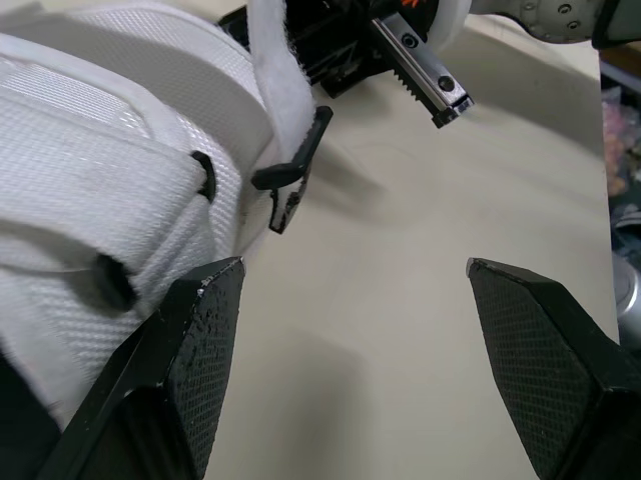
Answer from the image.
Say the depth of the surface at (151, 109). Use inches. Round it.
3
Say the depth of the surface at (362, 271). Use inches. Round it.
6
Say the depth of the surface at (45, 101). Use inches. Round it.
3
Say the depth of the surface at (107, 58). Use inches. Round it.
4
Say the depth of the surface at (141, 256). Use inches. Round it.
3
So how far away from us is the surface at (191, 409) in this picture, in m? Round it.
0.07
